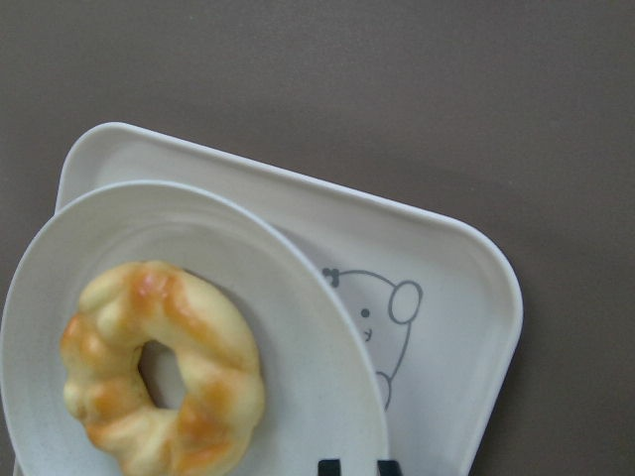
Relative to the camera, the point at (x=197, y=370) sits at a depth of 0.173 m.
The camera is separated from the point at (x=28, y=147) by 0.257 m.
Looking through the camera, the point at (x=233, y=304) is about 0.185 m away.
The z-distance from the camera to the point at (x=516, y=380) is 0.173 m.
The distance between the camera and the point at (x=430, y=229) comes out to 0.176 m.
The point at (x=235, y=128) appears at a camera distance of 0.208 m.
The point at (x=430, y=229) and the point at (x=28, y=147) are 0.227 m apart.
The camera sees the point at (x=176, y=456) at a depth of 0.188 m.
